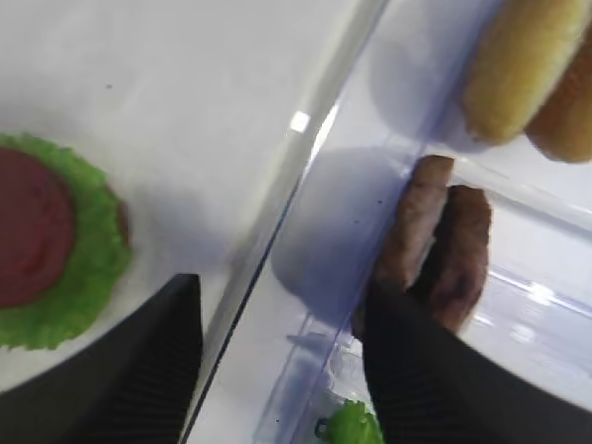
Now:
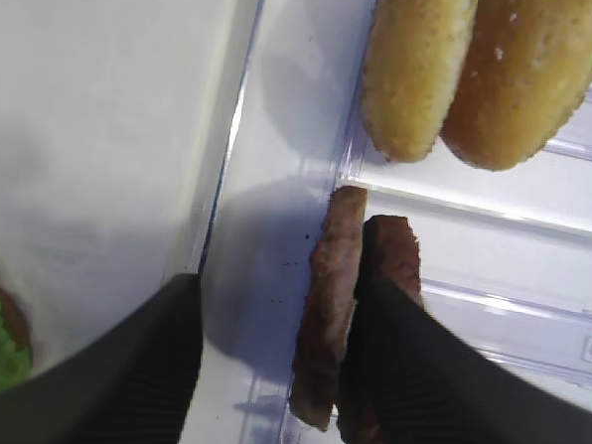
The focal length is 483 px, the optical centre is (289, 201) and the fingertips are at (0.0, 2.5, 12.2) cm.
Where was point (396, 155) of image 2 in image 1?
[487, 134]
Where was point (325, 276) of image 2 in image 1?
[413, 213]
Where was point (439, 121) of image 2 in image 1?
[537, 107]
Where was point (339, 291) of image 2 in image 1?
[422, 226]
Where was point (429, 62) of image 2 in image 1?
[541, 54]
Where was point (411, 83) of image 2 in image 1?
[520, 71]
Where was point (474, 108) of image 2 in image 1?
[567, 103]
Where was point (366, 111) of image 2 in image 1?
[468, 94]
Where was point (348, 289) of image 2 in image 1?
[430, 227]
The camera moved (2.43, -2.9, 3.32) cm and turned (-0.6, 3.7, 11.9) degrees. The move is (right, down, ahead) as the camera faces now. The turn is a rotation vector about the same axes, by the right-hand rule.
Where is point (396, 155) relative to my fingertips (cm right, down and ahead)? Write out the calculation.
Match in image 1: (487, 134)
Lens distortion: small
Corrected for the turn = (487, 134) rotated by (0.6, -3.7, -11.9) degrees = (434, 95)
Shift in y = 95 - 155 = -60 px
Pixels from centre = 95 - 201 = -106 px
Depth = (focal length * move down - pixels from centre * move ahead) / shift = (483 * (-2.9) - (-106) * 3.32) / (-60) = (-1400.7 - (-351.92)) / (-60) = -1048.78 / (-60) = 17.5 cm
Right of the camera = (x - centre x) * depth / focal length = (396 - 289) * 17.5 / 483 = 3.9 cm
Down from the camera = (y - centre y) * depth / focal length = (155 - 201) * 17.5 / 483 = -1.7 cm
Offset = (right, down, depth) - fingertips = (3.9, -1.7, 17.5) - (0.0, 2.5, 12.2) = (3.9, -4.2, 5.3) cm
Is that point where the fingertips would close? no
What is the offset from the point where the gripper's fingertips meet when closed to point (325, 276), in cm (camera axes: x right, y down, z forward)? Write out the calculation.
Match in image 1: (413, 213)
Lens distortion: small
Corrected for the turn = (413, 213) rotated by (0.6, -3.7, -11.9) degrees = (380, 186)
Shift in y = 186 - 276 = -90 px
Pixels from centre = 186 - 201 = -15 px
Depth = (focal length * move down - pixels from centre * move ahead) / shift = (483 * (-2.9) - (-15) * 3.32) / (-90) = (-1400.7 - (-49.8)) / (-90) = -1350.9 / (-90) = 15.0 cm
Right of the camera = (x - centre x) * depth / focal length = (325 - 289) * 15.0 / 483 = 1.1 cm
Down from the camera = (y - centre y) * depth / focal length = (276 - 201) * 15.0 / 483 = 2.3 cm
Offset = (right, down, depth) - fingertips = (1.1, 2.3, 15.0) - (0.0, 2.5, 12.2) = (1.1, -0.2, 2.8) cm
Is that point where the fingertips would close? no
